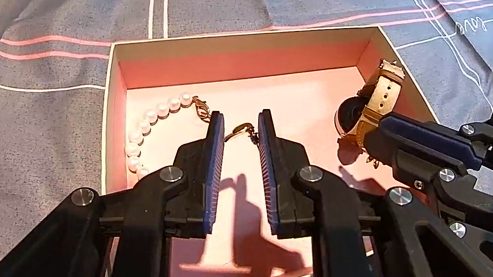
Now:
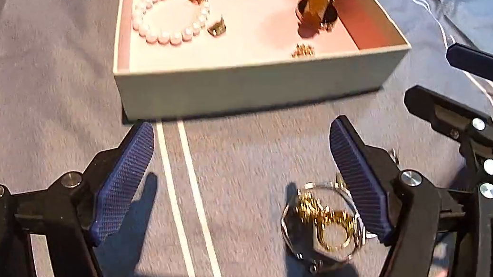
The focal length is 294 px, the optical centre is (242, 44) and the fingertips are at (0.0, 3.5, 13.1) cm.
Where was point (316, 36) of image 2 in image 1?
[358, 160]
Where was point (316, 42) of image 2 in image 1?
[358, 169]
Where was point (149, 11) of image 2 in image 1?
[147, 139]
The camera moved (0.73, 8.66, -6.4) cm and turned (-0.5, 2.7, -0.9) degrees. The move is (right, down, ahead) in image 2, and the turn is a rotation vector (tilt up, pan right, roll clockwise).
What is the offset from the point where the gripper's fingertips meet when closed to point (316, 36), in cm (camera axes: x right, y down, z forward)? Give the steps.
Match in image 1: (358, 160)
Lens distortion: too large to triangulate
Depth ≈ 25.3 cm
Right of the camera = (x - centre x) · depth / focal length = (316 - 242) · 25.3 / 294 = 6.4 cm
Down from the camera = (y - centre y) · depth / focal length = (36 - 44) · 25.3 / 294 = -0.7 cm
From the fingertips = (right, down, depth) - fingertips = (6.4, -0.7, 25.3) - (0.0, 3.5, 13.1) = (6.4, -4.2, 12.2) cm
Between the fingers? no
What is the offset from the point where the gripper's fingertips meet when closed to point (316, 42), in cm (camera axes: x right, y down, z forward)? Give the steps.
Match in image 1: (358, 169)
Lens distortion: too large to triangulate
Depth ≈ 24.8 cm
Right of the camera = (x - centre x) · depth / focal length = (316 - 242) · 24.8 / 294 = 6.2 cm
Down from the camera = (y - centre y) · depth / focal length = (42 - 44) · 24.8 / 294 = -0.2 cm
From the fingertips = (right, down, depth) - fingertips = (6.2, -0.2, 24.8) - (0.0, 3.5, 13.1) = (6.2, -3.7, 11.7) cm
Between the fingers? no
